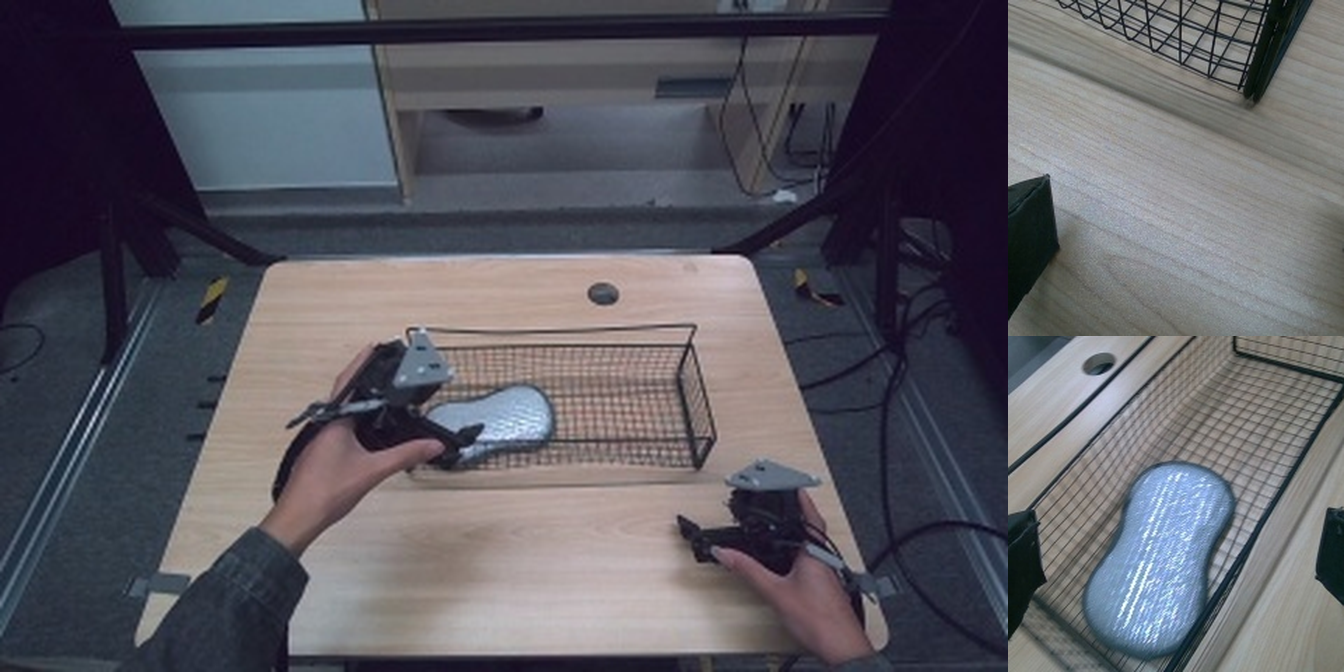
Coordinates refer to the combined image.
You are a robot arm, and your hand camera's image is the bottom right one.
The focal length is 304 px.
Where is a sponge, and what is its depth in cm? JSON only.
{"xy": [1162, 552], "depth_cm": 24.8}
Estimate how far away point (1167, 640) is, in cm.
21.8
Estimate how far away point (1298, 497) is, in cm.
26.7
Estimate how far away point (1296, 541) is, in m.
0.25
